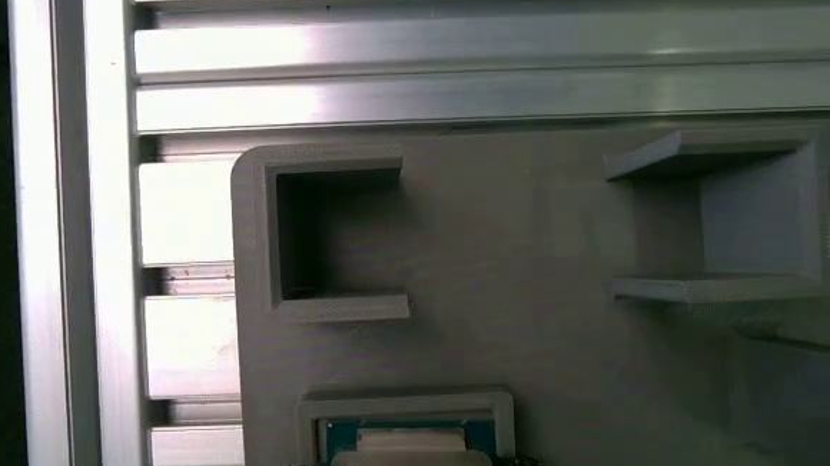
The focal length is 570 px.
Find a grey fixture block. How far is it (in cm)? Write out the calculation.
Location: (762, 193)
Edge pixels: (716, 129), (722, 302)
Span in pixels = sqrt((722 - 716)^2 + (302 - 129)^2) = 173 px
Physical span: about 3.9 cm
Depth = focal length * physical span / span in pixels = 570 * 3.9 / 173 = 12.8 cm
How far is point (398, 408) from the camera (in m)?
0.152
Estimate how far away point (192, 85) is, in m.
0.170
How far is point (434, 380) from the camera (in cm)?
16.3
